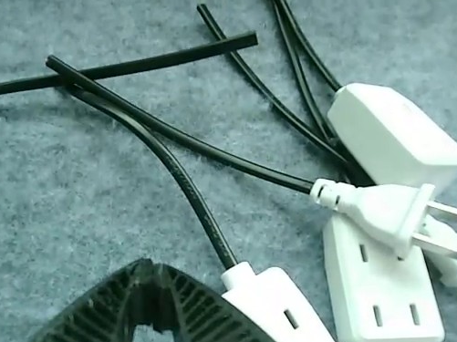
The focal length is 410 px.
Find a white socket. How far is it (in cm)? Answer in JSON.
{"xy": [288, 327], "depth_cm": 13.9}
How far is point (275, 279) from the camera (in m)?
0.146
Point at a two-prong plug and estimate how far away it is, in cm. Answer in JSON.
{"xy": [393, 214], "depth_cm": 13.8}
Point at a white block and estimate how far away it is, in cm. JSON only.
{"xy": [395, 137], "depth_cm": 15.1}
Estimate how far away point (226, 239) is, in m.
0.170
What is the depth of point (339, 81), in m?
0.196
